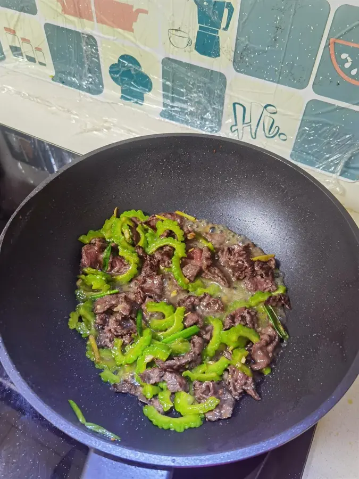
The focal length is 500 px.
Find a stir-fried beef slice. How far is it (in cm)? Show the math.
Location: (115, 318)
Opposite edges: (110, 345), (114, 294)
Size in pixels = √((114 − 110)² + (345 − 294)²) = 51 px
Actual size ≈ 4.8 cm
Distance = focal length × actual size / size in pixels = 500 × 4.8 / 51 = 47.1 cm
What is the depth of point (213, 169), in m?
0.532
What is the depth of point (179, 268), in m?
0.499
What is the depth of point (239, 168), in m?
0.522
